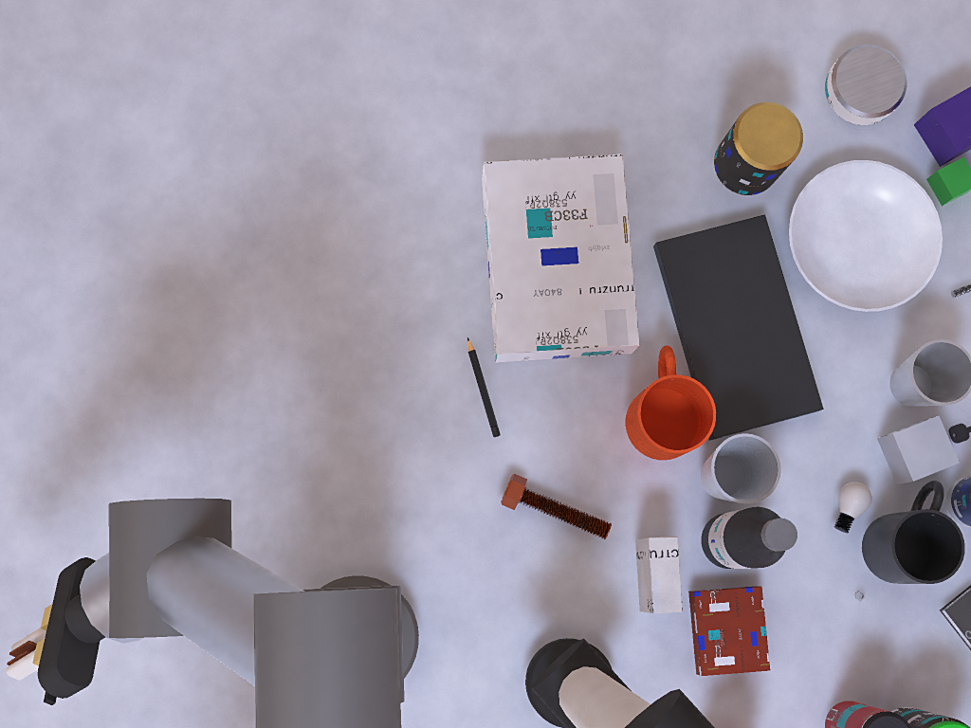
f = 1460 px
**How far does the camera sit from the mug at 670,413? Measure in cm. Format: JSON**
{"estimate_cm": 159}

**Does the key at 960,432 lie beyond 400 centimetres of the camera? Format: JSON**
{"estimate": false}

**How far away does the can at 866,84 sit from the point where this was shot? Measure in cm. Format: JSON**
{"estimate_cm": 162}

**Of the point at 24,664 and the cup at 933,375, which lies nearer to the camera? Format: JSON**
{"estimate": "point at 24,664"}

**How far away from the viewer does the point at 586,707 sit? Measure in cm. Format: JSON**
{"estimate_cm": 114}

